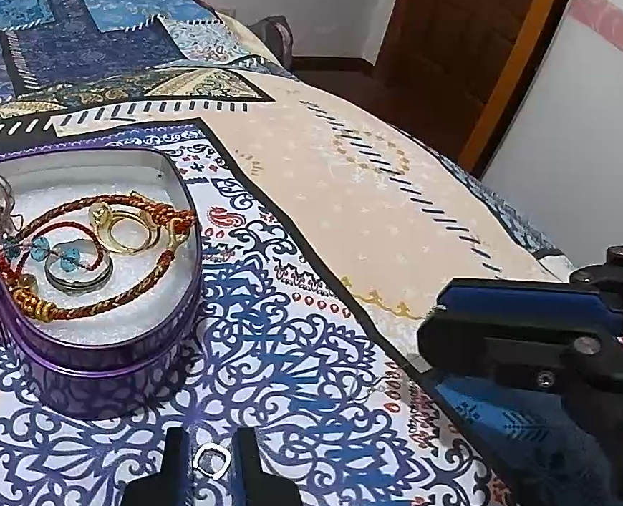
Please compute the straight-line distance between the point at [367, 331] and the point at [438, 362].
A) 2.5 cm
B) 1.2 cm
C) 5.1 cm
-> C) 5.1 cm
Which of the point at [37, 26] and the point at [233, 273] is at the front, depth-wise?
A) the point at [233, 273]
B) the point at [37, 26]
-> A) the point at [233, 273]
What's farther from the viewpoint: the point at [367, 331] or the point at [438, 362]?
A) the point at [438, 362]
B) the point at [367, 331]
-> B) the point at [367, 331]
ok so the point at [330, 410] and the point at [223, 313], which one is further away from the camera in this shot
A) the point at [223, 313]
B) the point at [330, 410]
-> A) the point at [223, 313]
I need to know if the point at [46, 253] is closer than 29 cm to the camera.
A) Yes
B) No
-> A) Yes
